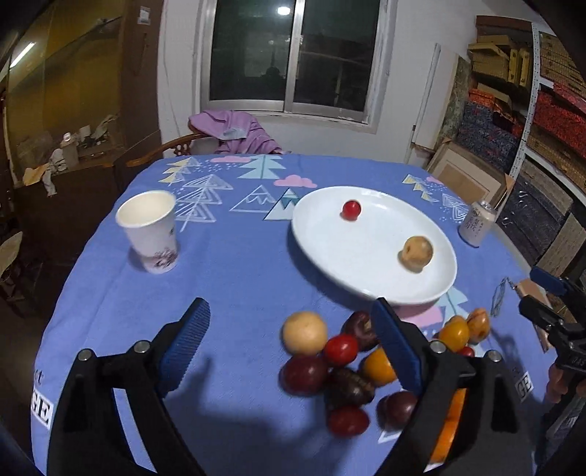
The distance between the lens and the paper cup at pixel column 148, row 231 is 200 mm.
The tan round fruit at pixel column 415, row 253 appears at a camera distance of 272 mm.
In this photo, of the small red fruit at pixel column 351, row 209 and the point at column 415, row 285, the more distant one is the small red fruit at pixel column 351, row 209.
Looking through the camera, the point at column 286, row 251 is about 300 mm away.
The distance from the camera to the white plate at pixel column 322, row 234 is 322 mm.
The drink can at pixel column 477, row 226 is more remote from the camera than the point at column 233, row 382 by 170 mm.
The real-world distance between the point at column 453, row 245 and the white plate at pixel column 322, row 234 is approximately 279 mm.
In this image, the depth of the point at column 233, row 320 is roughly 215 mm.
